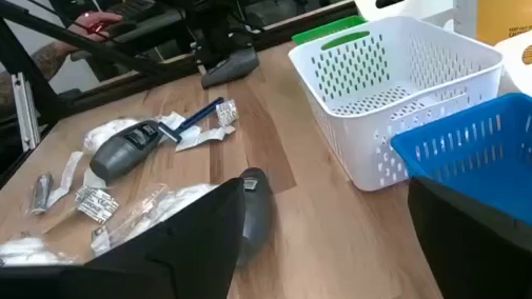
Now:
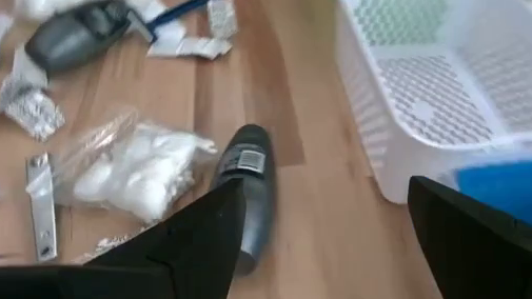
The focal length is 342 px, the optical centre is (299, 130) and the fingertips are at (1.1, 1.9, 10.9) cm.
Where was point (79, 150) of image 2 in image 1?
[128, 217]
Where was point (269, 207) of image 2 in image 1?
[267, 213]
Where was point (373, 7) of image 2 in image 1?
[328, 66]
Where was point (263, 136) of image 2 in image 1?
[260, 172]
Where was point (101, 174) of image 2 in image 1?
[142, 225]
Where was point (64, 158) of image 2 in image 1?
[117, 223]
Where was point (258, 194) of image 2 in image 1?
[254, 200]
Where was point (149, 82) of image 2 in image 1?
[176, 167]
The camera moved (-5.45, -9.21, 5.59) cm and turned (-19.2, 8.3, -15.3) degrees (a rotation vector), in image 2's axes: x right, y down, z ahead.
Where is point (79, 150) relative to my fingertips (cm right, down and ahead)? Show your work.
In image 1: (128, 217)
Lens distortion: small
With the camera's turn undone = (128, 217) rotated by (19.2, -8.3, 15.3) degrees = (59, 45)
Shift in y = 45 - 150 = -105 px
Pixels from centre = 45 - 130 = -85 px
Depth = (focal length * move down - pixels from centre * move ahead) / shift = (342 * (-9.21) - (-85) * 5.59) / (-105) = (-3149.82 - (-475.15)) / (-105) = -2674.67 / (-105) = 25.5 cm
Right of the camera ≈ -16.6 cm
Down from the camera ≈ 1.5 cm
Offset = (right, down, depth) - fingertips = (-16.6, 1.5, 25.5) - (1.1, 1.9, 10.9) = (-17.7, -0.4, 14.6) cm
Is that point where the fingertips would close? no
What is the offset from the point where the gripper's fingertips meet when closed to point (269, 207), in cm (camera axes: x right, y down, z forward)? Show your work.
In image 1: (267, 213)
Lens distortion: small
With the camera's turn undone = (267, 213) rotated by (19.2, -8.3, 15.3) degrees = (211, 80)
Shift in y = 80 - 207 = -127 px
Pixels from centre = 80 - 130 = -50 px
Depth = (focal length * move down - pixels from centre * move ahead) / shift = (342 * (-9.21) - (-50) * 5.59) / (-127) = (-3149.82 - (-279.5)) / (-127) = -2870.32 / (-127) = 22.6 cm
Right of the camera = (x - centre x) * depth / focal length = (269 - 299) * 22.6 / 342 = -2.0 cm
Down from the camera = (y - centre y) * depth / focal length = (207 - 130) * 22.6 / 342 = 5.1 cm
Offset = (right, down, depth) - fingertips = (-2.0, 5.1, 22.6) - (1.1, 1.9, 10.9) = (-3.1, 3.2, 11.7) cm
Is that point where the fingertips would close? no
